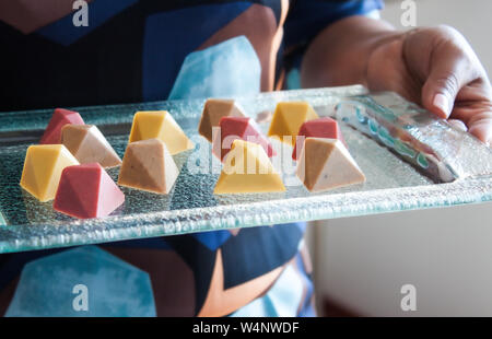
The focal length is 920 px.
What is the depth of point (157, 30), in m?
0.438
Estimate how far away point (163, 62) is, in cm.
44.4
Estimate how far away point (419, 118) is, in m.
0.433
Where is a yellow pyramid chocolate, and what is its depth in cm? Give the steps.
Location: (247, 171)
Endpoints: (222, 168), (279, 175)
Size in pixels = √((279 − 222)² + (175 − 168)²) = 57 px
Real size ≈ 2.5 cm
Depth = focal length × real size / size in pixels = 920 × 2.5 / 57 = 40.4 cm
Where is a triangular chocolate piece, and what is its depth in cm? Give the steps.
Location: (86, 193)
Endpoints: (57, 190), (124, 195)
Size in pixels = √((124 − 57)² + (195 − 190)²) = 67 px
Real size ≈ 2.8 cm
Depth = focal length × real size / size in pixels = 920 × 2.8 / 67 = 38.4 cm
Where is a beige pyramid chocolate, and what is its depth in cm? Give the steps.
Location: (327, 165)
Endpoints: (300, 158), (364, 177)
Size in pixels = √((364 − 300)² + (177 − 158)²) = 67 px
Real size ≈ 2.9 cm
Depth = focal length × real size / size in pixels = 920 × 2.9 / 67 = 39.8 cm
